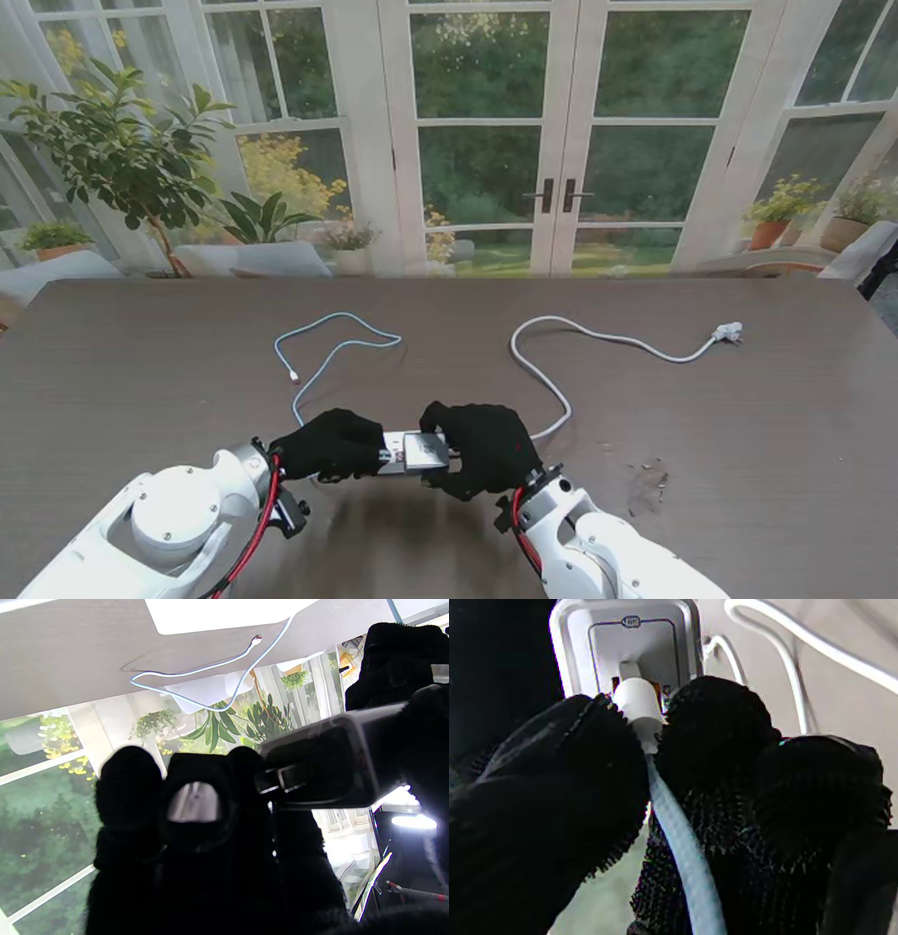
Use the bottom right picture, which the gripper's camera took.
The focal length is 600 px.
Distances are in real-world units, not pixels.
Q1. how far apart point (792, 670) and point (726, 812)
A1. roughly 33.0 cm

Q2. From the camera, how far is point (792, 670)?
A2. roughly 41.1 cm

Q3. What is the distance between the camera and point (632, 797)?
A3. roughly 9.6 cm

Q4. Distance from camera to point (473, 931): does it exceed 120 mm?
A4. no

